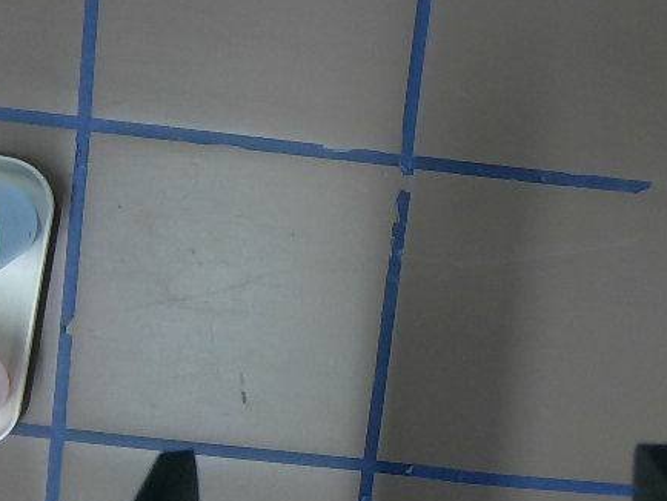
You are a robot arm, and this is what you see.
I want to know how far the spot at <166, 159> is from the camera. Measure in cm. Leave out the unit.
52.6
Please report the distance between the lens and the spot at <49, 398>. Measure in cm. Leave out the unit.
55.9
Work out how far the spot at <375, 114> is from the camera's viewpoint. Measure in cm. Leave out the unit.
51.9
